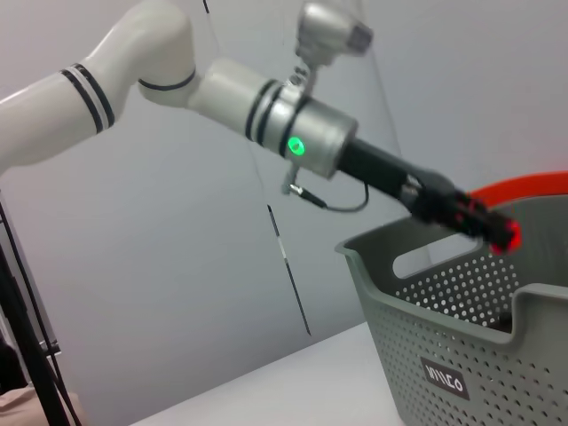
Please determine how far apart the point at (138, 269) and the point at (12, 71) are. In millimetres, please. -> 378 millimetres
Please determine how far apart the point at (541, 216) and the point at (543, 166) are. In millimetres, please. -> 79 millimetres
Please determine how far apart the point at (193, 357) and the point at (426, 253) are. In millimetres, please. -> 452 millimetres
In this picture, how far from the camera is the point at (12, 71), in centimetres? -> 87.5 centimetres
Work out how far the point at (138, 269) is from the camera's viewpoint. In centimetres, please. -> 92.7 centimetres
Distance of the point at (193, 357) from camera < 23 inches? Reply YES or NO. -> NO
